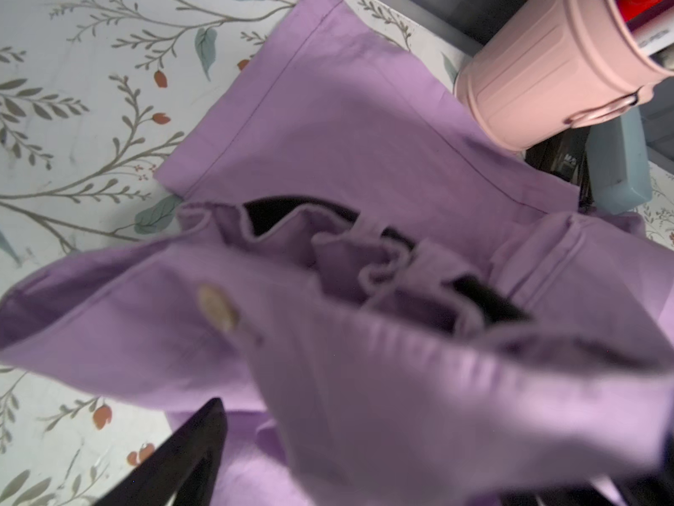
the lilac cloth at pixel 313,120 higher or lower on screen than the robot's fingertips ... higher
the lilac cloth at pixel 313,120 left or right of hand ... left
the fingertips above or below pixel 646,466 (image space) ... above
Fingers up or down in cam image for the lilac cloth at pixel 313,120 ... up
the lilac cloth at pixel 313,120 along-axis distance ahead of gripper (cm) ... 16
